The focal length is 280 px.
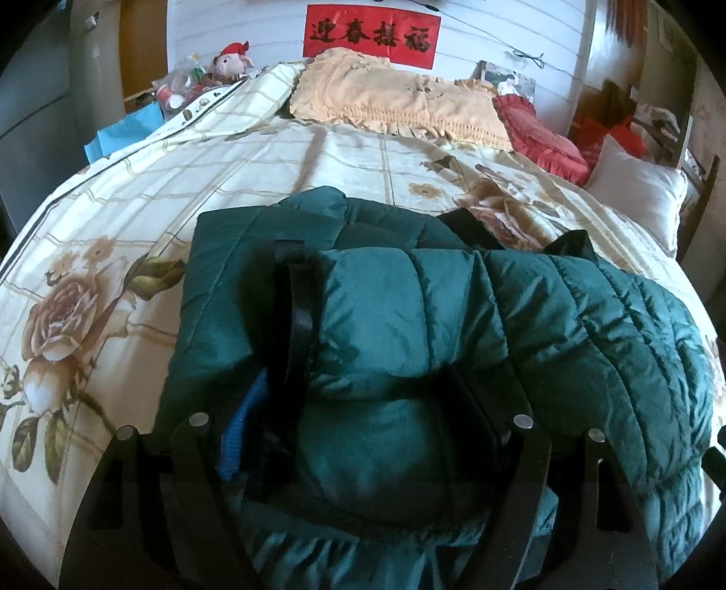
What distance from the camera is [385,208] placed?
0.691ft

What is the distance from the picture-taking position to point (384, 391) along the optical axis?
89mm

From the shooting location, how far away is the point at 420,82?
663mm

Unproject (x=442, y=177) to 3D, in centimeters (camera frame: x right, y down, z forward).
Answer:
(11.5, -16.6, 35.1)

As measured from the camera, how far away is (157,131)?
1.570 ft

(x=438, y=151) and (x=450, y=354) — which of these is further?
(x=438, y=151)

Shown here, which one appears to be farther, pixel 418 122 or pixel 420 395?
pixel 418 122

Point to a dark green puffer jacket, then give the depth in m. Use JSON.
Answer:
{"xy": [431, 318], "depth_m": 0.100}

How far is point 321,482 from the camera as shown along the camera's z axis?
6.3 cm

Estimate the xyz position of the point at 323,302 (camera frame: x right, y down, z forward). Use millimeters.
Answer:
(-11, 2, 88)

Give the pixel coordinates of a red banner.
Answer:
[372,34]

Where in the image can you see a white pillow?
(635, 195)

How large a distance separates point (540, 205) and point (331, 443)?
43.8cm

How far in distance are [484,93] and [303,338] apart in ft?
3.563

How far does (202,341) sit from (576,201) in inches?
23.79

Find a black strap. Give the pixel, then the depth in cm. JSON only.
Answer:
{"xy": [297, 309], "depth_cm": 8.9}

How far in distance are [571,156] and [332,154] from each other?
2.576ft

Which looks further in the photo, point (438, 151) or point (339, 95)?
point (339, 95)

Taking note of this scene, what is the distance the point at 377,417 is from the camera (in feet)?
0.266

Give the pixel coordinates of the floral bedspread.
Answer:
(114,227)

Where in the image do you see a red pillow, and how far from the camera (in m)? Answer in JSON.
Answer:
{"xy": [540, 132], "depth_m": 0.635}

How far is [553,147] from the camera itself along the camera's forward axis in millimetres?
604

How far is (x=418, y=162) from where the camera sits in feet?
1.241
